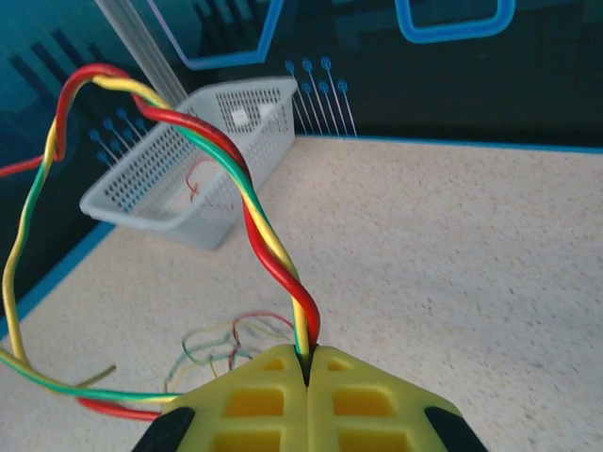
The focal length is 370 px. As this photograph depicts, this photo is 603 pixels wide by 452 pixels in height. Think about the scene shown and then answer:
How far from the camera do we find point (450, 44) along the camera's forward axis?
455 millimetres

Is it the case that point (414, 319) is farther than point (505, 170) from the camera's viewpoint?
No

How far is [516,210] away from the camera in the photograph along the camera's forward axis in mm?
420

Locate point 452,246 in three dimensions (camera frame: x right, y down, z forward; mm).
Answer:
(170, 19, 418)

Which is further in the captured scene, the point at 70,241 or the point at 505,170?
the point at 70,241

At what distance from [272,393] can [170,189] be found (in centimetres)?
68.7

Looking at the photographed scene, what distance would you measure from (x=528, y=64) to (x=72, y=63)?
74.1cm

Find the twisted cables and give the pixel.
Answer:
(259, 234)

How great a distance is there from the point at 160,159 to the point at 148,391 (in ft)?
1.38

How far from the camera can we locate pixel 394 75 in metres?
0.53

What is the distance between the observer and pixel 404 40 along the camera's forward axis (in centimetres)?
48.2

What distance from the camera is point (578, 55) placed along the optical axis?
39.5 cm

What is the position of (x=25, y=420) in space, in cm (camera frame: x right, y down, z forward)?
(-35.4, 24.4, 46.7)

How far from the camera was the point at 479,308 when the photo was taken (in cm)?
36.1

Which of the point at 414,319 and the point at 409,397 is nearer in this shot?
the point at 409,397

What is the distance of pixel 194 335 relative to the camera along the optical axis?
1.523 feet

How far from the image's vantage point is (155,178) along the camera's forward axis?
684 millimetres

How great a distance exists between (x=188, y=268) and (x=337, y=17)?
41.8 cm
